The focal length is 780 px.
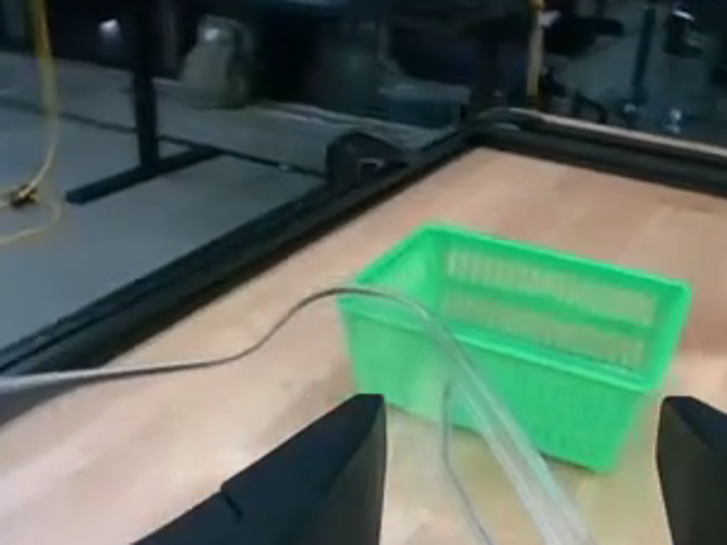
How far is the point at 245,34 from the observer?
408.0 centimetres

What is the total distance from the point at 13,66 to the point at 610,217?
474.5 cm

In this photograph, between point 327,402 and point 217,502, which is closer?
point 217,502

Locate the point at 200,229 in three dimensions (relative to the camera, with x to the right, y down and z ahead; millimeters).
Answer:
(-549, -145, 2740)

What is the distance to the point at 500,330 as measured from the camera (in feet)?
1.431

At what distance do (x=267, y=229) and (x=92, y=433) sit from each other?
0.210 metres

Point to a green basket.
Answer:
(512,337)

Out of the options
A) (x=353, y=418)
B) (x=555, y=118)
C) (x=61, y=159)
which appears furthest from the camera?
(x=61, y=159)

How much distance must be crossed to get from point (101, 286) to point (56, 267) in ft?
0.687

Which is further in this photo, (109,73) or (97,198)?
(109,73)

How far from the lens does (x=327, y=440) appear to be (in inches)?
3.49

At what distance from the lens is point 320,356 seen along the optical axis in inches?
16.63

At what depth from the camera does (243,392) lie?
38.9cm

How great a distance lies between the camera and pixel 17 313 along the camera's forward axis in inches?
86.23

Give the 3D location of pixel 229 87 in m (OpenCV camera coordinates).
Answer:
(-0.666, -0.932, 4.054)

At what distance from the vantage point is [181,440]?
355 mm

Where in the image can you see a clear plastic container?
(490,493)

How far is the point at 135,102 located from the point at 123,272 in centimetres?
102.5

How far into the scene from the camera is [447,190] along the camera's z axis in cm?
66.7
